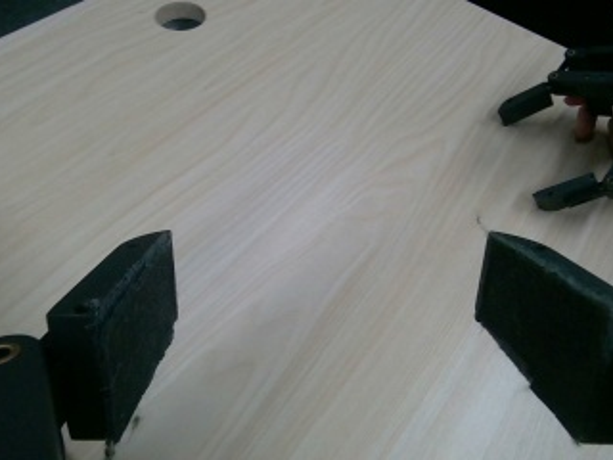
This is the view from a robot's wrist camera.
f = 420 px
- whats closer to the camera the spot at pixel column 18, row 280 or the spot at pixel column 81, row 163
- the spot at pixel column 18, row 280
- whats closer to the camera the spot at pixel column 387, row 330 or the spot at pixel column 288, row 66
- the spot at pixel column 387, row 330
- The spot at pixel column 8, row 188 is how far from the camera, in centimeters?
- 28.3 centimetres
- Distance of the spot at pixel column 385, row 267 from the lens, in centimeters?
- 28.4 centimetres
- How far would I have to move to get from the spot at pixel column 8, row 188 to the spot at pixel column 288, row 66 in a straight line, in centimeters?
- 24.9 centimetres
